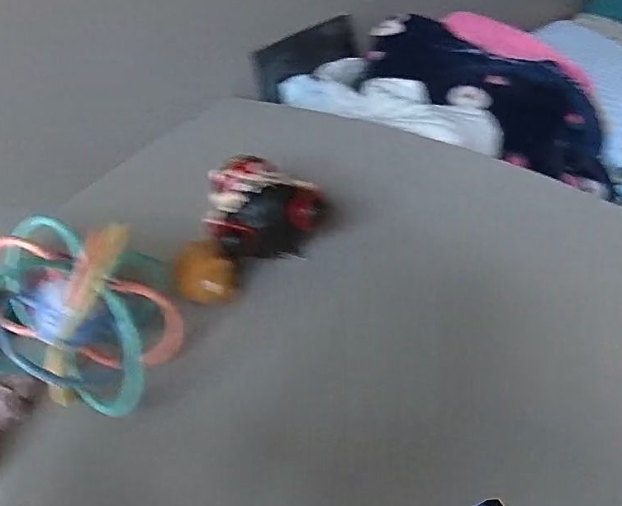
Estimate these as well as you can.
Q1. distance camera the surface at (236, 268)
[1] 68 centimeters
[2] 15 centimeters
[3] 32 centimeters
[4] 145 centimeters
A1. [3]

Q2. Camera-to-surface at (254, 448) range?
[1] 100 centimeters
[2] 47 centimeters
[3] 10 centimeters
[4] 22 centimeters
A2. [4]

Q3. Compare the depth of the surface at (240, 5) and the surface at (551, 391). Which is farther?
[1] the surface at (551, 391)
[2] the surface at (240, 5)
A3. [2]

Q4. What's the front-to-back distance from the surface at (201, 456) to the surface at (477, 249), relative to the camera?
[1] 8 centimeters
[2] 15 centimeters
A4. [1]

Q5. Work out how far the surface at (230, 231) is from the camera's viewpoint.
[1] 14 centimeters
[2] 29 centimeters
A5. [2]

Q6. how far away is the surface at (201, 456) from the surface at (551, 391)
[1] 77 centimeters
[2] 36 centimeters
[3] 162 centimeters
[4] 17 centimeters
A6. [4]

